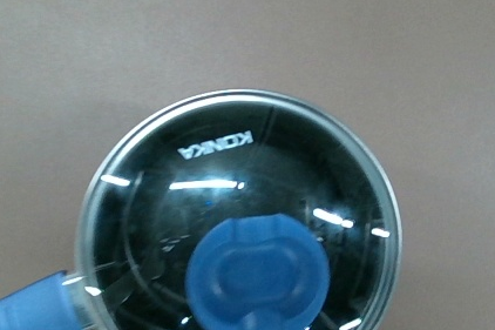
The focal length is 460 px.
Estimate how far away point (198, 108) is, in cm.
22.7
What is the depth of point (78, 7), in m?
0.299
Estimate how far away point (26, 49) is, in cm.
30.0
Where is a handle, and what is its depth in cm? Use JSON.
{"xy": [34, 320], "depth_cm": 23.9}
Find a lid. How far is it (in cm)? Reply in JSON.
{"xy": [241, 231], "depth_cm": 19.2}
